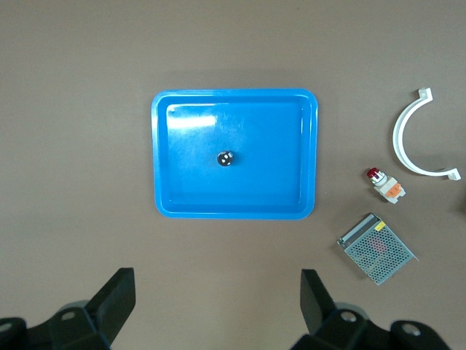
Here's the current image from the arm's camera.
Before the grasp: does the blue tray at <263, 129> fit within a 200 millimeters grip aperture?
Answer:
No.
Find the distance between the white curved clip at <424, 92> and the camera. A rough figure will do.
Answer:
~550 millimeters.
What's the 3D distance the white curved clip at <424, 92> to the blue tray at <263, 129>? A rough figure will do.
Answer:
~324 millimeters.
